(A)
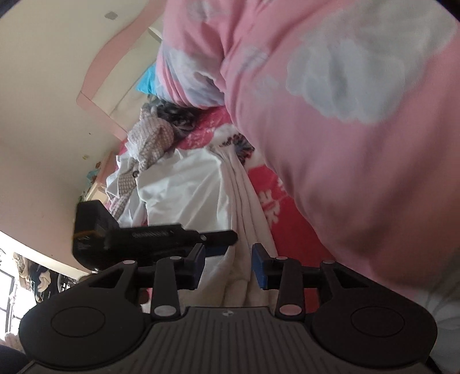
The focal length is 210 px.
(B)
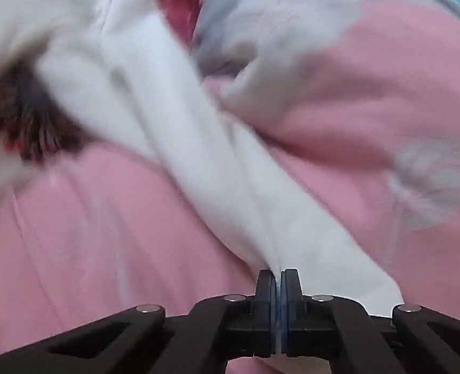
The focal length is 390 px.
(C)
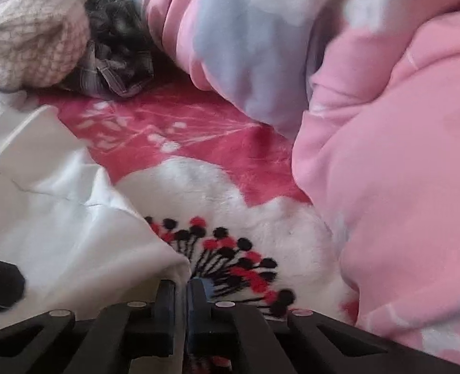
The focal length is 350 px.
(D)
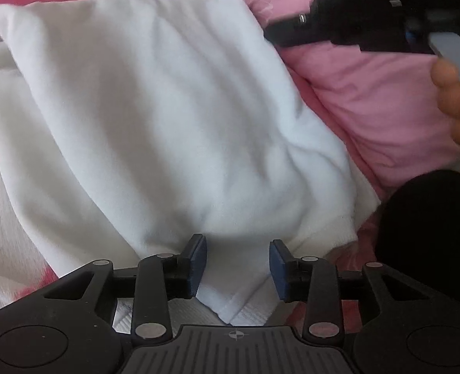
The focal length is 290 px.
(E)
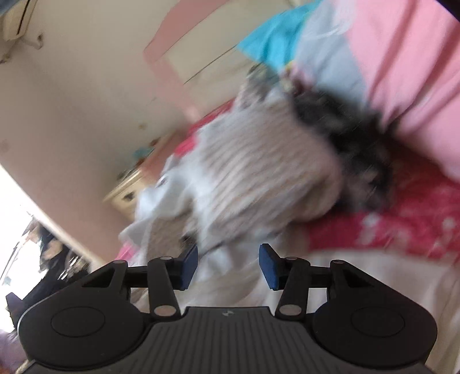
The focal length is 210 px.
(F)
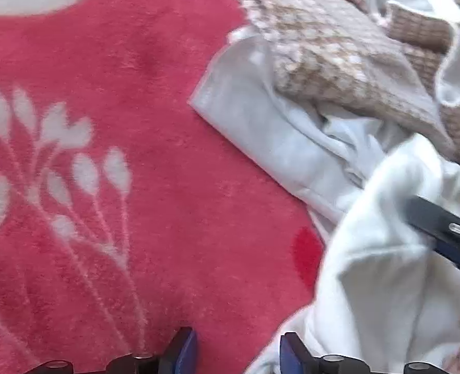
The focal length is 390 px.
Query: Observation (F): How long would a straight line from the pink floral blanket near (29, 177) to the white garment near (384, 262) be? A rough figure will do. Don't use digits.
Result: Eighteen centimetres.
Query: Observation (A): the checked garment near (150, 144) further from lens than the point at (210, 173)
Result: Yep.
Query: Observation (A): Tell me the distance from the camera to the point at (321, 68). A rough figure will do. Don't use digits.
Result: Nine centimetres.
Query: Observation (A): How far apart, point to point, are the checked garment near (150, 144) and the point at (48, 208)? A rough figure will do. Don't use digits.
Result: One hundred fifty-seven centimetres.
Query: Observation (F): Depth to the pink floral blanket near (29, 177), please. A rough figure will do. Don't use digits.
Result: Thirteen centimetres.
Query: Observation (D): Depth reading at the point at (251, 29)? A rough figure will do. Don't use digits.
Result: Twenty-six centimetres.
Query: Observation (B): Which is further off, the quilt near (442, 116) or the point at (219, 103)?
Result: The point at (219, 103).
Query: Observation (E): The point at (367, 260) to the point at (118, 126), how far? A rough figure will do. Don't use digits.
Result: One hundred fifty-five centimetres.
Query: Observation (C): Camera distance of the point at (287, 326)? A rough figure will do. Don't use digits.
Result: Nine centimetres.
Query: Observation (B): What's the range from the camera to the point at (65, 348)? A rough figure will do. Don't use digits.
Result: Seven centimetres.
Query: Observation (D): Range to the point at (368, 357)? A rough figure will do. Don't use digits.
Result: Five centimetres.
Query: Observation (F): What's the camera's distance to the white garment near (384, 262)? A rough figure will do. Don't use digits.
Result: Twenty-one centimetres.
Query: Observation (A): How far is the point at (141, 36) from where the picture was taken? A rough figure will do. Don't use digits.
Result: Ninety-three centimetres.
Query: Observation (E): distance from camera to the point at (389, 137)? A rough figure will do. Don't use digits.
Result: Nineteen centimetres.
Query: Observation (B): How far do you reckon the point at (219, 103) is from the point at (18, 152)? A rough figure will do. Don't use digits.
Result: Sixteen centimetres.
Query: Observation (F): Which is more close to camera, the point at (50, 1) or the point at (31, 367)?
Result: The point at (31, 367).
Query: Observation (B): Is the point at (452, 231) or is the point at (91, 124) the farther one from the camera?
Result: The point at (91, 124).
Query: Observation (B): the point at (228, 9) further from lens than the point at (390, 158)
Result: Yep.
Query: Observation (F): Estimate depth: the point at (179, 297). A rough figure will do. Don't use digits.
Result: Fifteen centimetres.
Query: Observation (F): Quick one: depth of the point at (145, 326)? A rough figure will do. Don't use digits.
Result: Fourteen centimetres.
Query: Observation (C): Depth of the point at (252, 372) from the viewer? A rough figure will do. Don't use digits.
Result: Six centimetres.
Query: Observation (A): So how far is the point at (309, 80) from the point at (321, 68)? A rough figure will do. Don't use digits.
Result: One centimetre.
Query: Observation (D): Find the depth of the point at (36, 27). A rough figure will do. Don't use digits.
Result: Fourteen centimetres.
